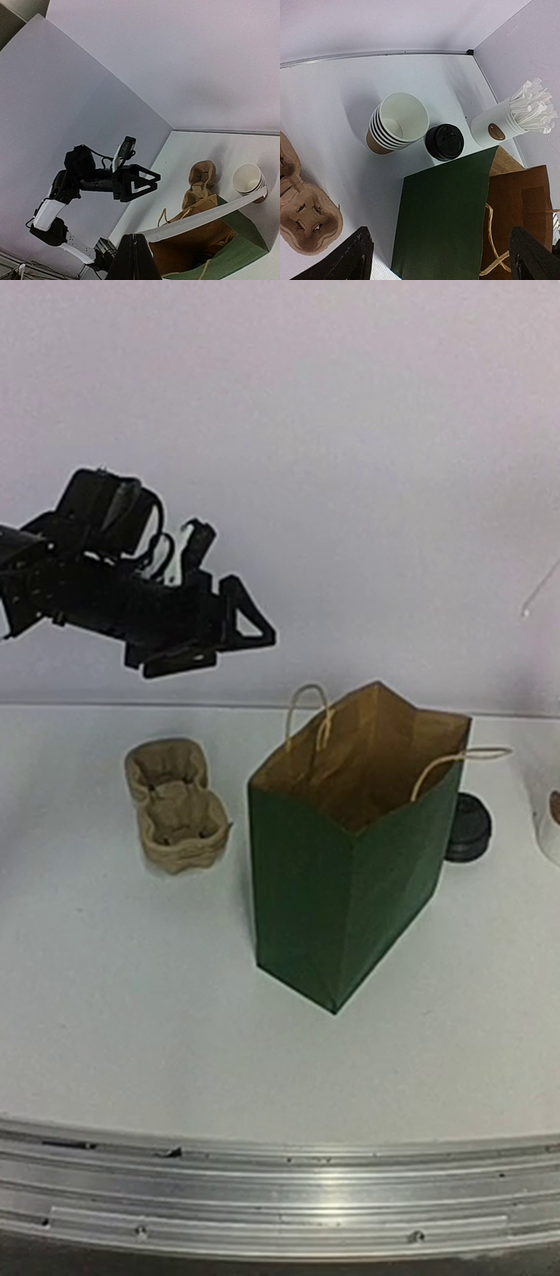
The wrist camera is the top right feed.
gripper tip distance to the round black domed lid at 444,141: 15 in
